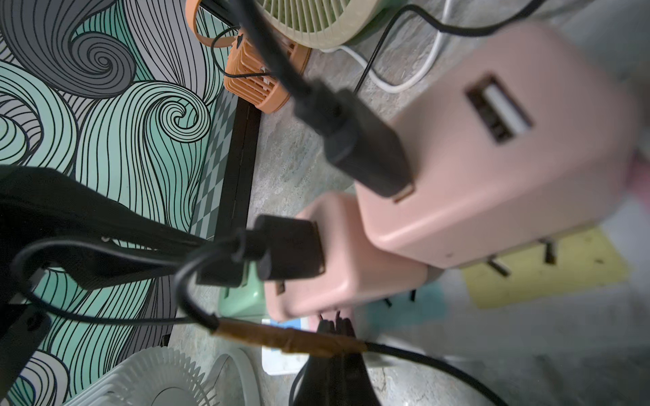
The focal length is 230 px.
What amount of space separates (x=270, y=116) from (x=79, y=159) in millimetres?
395

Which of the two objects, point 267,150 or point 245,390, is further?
point 267,150

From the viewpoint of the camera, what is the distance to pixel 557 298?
0.207 feet

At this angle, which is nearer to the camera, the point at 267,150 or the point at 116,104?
the point at 267,150

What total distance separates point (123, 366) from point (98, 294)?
0.42m

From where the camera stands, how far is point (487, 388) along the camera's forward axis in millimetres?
85

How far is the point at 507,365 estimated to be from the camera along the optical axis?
8.7 centimetres

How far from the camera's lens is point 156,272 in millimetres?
136

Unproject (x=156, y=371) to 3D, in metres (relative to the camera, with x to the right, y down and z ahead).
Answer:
(-0.132, 0.121, 0.172)

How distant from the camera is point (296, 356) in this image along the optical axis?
144 mm

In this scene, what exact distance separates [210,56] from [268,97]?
1.283 feet

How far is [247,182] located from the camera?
33.3 cm

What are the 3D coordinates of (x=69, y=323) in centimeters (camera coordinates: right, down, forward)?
(-47.8, 21.1, 41.7)

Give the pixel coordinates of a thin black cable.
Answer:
[288,339]

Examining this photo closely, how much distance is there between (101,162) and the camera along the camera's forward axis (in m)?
0.45

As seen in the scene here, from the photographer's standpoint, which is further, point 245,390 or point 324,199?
point 245,390

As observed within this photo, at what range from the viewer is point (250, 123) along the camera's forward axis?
1.160 ft
